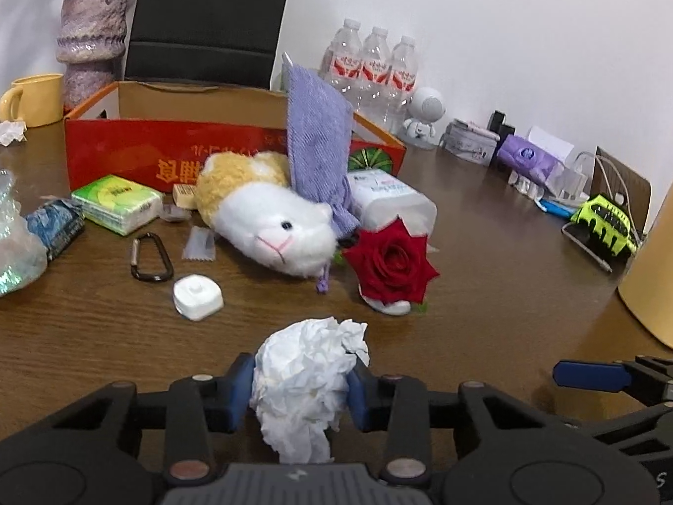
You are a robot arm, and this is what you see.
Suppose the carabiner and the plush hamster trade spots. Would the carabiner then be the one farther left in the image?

No.

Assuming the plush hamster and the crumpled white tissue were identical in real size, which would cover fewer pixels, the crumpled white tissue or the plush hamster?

The plush hamster.

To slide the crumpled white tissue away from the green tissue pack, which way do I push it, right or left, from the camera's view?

Right.

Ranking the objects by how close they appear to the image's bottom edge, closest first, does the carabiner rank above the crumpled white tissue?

No.

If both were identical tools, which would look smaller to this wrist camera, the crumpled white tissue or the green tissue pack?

The green tissue pack.

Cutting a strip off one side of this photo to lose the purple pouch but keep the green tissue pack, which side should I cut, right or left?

Right.

